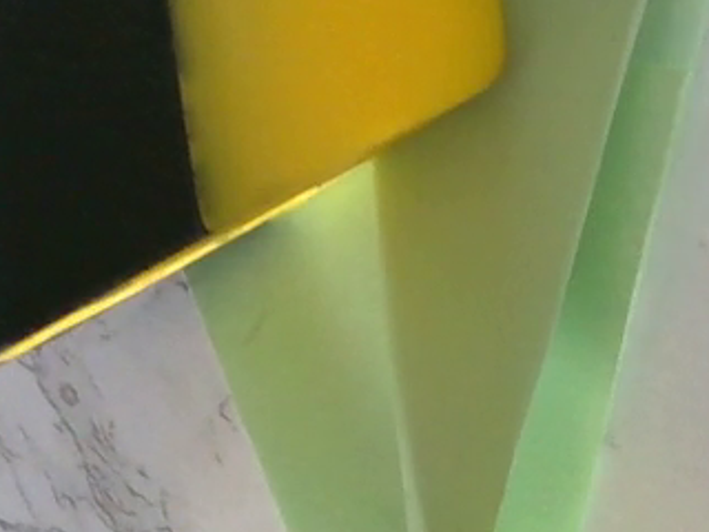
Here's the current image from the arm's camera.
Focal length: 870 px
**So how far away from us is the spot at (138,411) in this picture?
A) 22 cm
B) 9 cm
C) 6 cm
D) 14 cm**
D)

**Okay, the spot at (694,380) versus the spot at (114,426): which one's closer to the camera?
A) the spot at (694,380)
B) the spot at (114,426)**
A)

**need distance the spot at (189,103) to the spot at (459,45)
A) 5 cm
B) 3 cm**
B)

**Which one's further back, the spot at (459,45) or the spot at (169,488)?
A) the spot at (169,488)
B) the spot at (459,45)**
A)

